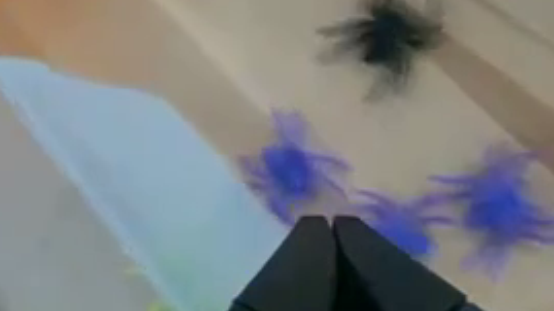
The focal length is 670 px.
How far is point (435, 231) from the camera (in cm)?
17.2
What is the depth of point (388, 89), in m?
0.18
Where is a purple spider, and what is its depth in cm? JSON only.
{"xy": [505, 219], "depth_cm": 16.3}
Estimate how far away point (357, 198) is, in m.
0.18
